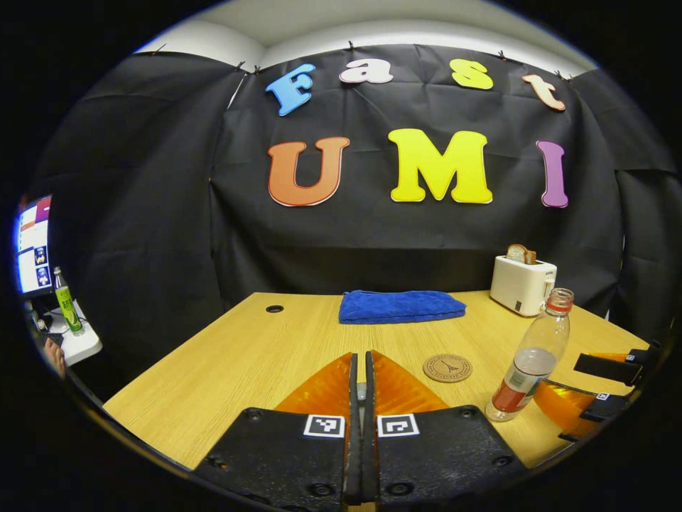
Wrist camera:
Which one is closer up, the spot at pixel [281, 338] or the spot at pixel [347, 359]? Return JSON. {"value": "spot at pixel [347, 359]"}
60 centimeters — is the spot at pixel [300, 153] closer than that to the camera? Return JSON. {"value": false}
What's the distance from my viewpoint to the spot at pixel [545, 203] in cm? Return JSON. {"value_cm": 52.6}
